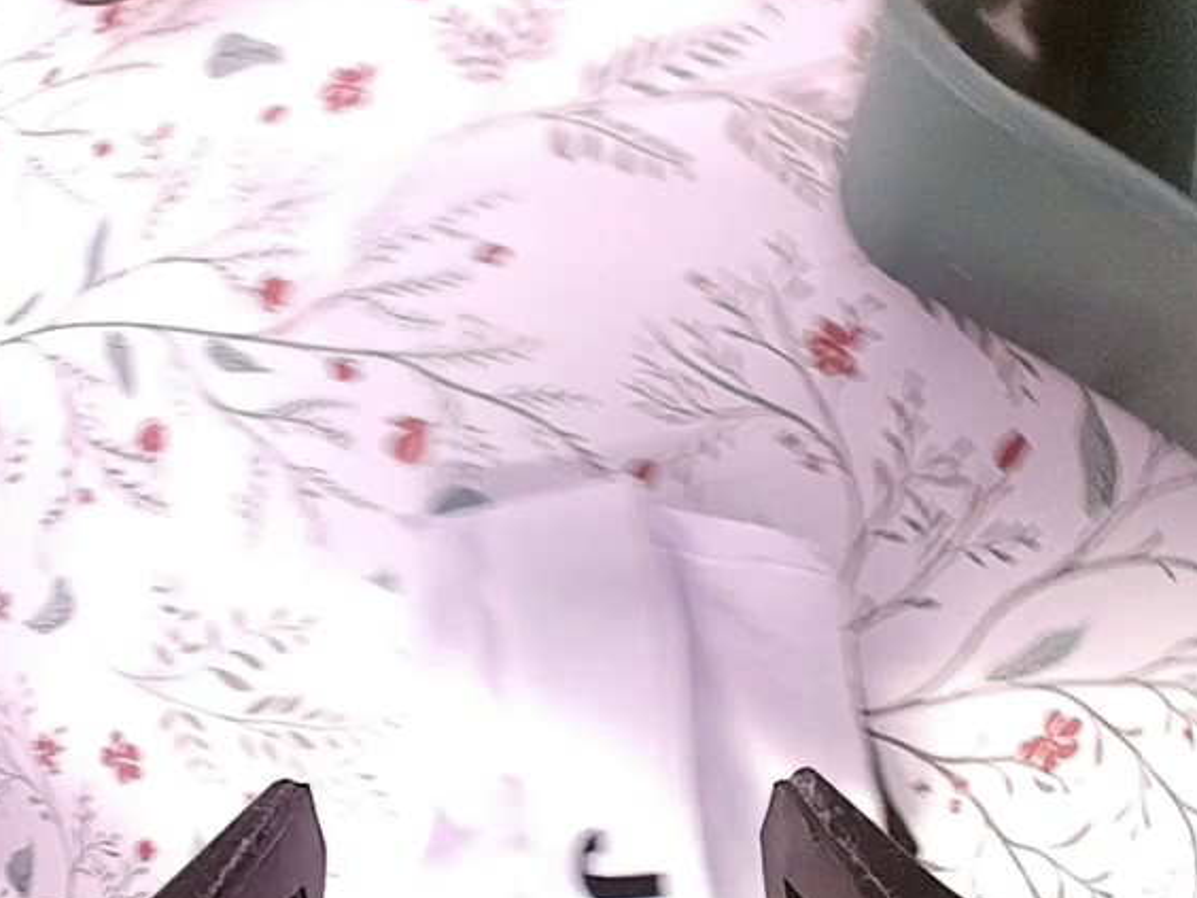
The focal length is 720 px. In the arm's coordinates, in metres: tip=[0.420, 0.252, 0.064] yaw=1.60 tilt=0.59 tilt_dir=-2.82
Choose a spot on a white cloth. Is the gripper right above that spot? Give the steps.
White cloth: pixel (631, 657)
Spot straight below the gripper: (577, 747)
Offset right in the image: about 0.010 m
Offset up in the image: about 0.017 m
Image right, in the arm's axes = (cos(yaw), sin(yaw)) = (cos(1.60), sin(1.60)) = (-0.029, 1.000)
Image up, in the arm's axes = (-sin(yaw), cos(yaw)) = (-1.000, -0.029)
Move = offset right * image right + offset up * image up = 0.010 * (-0.029, 1.000) + 0.017 * (-1.000, -0.029) = (-0.017, 0.010) m
Goal = tip + move = (0.420, 0.252) + (-0.017, 0.010) = (0.403, 0.262) m
Length of the move = sqrt((-0.017)^2 + 0.010^2) = 0.01972 m
Lined up (within 0.02 m)? 0.01972 < 0.02, so yes
